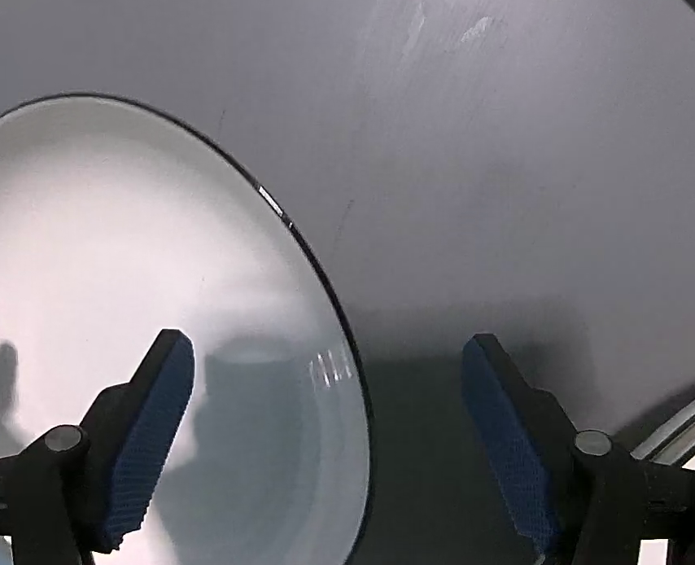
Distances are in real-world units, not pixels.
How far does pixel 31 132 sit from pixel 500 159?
0.127 m

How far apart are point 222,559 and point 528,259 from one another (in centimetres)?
12.8

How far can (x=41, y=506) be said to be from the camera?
0.200 ft

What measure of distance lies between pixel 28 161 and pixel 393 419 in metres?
0.129

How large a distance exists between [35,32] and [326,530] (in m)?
0.190

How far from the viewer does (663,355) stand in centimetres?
12.0

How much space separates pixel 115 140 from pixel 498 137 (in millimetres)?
98

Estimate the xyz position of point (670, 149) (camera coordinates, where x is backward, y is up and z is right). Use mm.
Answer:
(-111, 32, 87)

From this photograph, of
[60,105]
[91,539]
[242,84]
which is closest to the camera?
[91,539]

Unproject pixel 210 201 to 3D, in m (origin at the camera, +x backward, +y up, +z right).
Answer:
(-0.115, 0.019, -0.033)

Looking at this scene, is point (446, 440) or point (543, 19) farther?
point (446, 440)

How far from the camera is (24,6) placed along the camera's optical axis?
0.139m

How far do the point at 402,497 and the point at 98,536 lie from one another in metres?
0.097

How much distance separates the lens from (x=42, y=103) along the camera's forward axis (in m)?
0.108

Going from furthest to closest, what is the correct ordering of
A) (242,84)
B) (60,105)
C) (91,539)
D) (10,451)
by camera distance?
(10,451)
(242,84)
(60,105)
(91,539)

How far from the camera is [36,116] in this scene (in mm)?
110

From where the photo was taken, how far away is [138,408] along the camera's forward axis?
3.47 inches

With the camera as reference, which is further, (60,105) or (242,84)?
(242,84)

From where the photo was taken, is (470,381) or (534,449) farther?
(470,381)

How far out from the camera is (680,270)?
11.6 centimetres

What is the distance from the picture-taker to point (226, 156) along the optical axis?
103mm

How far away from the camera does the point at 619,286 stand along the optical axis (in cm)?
12.0

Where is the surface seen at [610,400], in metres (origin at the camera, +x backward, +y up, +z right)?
(-0.125, -0.035, 0.074)
